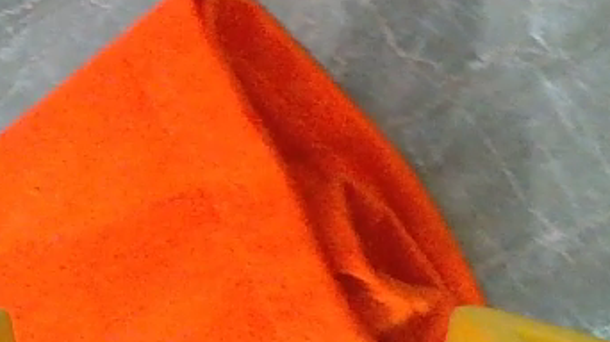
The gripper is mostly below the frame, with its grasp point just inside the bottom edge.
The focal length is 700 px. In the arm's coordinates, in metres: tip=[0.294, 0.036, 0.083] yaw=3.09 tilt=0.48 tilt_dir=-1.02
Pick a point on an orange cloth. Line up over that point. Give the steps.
Orange cloth: pixel (225, 269)
Where the gripper would land: (297, 237)
Offset right in the picture ≈ -0.017 m
Offset up in the picture ≈ -0.010 m
Picture right, in the arm's axes = (cos(yaw), sin(yaw)) = (cos(3.09), sin(3.09)) = (-0.999, 0.052)
Picture up, in the arm's axes = (-sin(yaw), cos(yaw)) = (-0.052, -0.999)
Move = offset right × picture right + offset up × picture up = -0.017 × (-0.999, 0.052) + (-0.010) × (-0.052, -0.999) = (0.018, 0.009) m
Target = tip + move = (0.294, 0.036) + (0.018, 0.009) = (0.312, 0.045) m
Length of the move = √(0.018² + 0.009²) = 0.02012 m
Lined up already (within 0.02 m)? 0.02012 ≥ 0.02, so no
